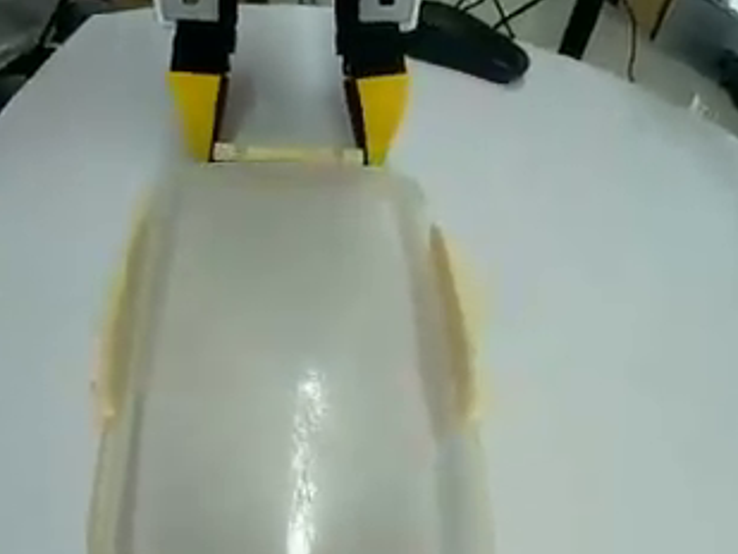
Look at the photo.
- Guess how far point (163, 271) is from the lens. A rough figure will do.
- 17 cm
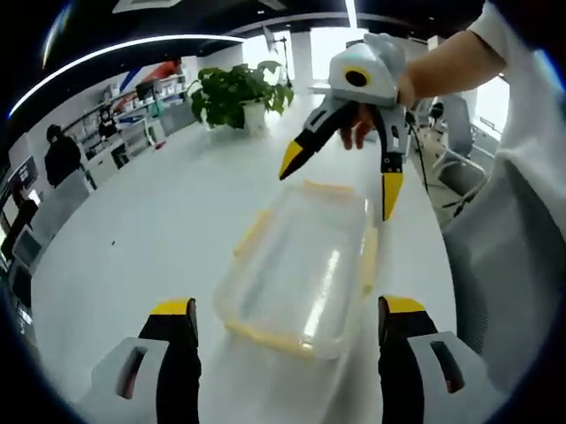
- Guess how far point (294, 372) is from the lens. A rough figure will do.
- 13 cm
